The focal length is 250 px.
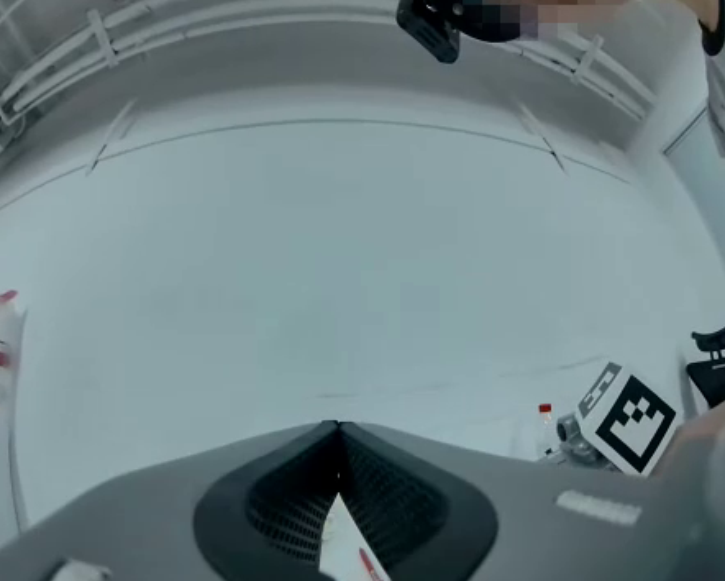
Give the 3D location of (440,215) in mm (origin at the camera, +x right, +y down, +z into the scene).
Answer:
(264, -252, 814)

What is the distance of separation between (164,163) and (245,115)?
421 millimetres

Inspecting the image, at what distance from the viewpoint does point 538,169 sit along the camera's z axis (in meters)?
1.032

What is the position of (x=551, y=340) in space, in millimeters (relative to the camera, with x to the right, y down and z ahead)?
(613, 151, 695)

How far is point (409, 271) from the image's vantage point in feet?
2.345

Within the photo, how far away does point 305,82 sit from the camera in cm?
110.8

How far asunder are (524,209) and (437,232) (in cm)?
44.4

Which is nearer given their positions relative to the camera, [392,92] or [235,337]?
[235,337]

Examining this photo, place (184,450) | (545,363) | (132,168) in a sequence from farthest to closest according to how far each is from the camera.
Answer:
(132,168)
(545,363)
(184,450)

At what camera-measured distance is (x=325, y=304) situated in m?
0.645

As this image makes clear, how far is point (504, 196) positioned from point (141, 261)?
1335 mm

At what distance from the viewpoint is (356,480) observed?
8.9 centimetres

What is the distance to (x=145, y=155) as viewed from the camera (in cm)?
81.2

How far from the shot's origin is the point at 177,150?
2.727 feet

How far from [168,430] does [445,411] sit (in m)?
0.712

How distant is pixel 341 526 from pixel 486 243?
898 mm

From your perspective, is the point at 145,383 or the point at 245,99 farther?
the point at 245,99

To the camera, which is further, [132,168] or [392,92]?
[392,92]

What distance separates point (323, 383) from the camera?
56.5cm

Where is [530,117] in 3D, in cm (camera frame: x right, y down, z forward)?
(106.9, -108.9, 125.0)

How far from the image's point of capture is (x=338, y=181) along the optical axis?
81.9 cm

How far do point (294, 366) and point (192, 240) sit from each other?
20.45 inches

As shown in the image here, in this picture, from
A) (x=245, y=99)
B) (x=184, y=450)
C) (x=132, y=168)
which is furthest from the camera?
(x=245, y=99)
